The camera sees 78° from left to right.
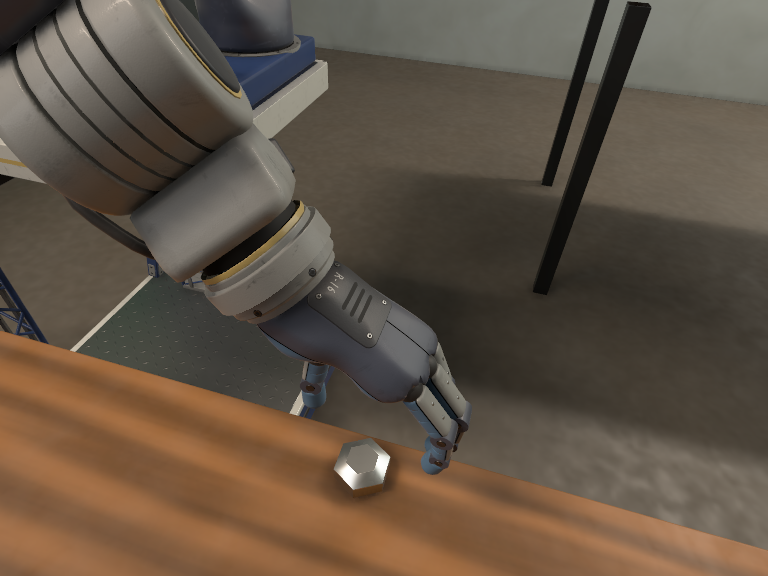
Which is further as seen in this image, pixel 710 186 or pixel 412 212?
pixel 710 186

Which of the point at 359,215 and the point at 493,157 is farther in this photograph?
the point at 493,157

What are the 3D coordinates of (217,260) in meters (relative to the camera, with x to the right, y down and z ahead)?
(-0.070, -0.012, 0.199)

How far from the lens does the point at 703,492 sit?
3.797 ft

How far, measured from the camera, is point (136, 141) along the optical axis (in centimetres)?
16.9

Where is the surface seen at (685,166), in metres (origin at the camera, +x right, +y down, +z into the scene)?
(1.601, -0.645, 2.503)

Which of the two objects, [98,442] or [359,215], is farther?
[359,215]

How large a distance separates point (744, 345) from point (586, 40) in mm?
1265

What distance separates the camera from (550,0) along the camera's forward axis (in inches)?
127.17

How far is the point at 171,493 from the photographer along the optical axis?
12.91 inches

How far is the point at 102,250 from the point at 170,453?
1.70 metres

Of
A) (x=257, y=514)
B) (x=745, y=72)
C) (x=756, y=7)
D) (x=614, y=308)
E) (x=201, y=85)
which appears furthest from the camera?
(x=745, y=72)

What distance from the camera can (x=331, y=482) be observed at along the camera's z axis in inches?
13.32

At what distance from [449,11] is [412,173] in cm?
186.8

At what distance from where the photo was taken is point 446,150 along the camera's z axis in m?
2.53

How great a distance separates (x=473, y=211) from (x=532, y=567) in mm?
1878

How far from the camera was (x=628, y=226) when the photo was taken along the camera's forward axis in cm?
204.2

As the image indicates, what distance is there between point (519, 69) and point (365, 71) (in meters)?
1.16

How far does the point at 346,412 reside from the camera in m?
1.29

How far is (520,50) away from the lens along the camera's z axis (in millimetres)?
3473

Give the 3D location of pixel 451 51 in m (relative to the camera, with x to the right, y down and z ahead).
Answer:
(0.517, -1.810, 3.609)

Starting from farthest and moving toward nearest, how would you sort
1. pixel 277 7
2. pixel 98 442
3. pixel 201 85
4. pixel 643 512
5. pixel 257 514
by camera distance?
1. pixel 643 512
2. pixel 277 7
3. pixel 98 442
4. pixel 257 514
5. pixel 201 85

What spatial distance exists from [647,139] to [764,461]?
82.10 inches
